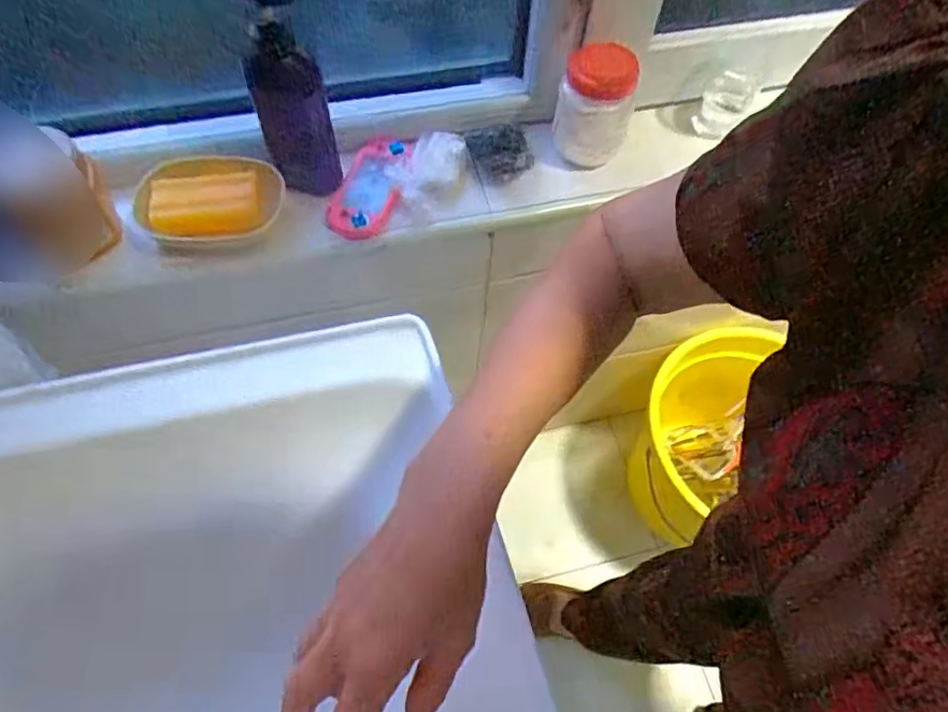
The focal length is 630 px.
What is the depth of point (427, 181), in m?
0.694
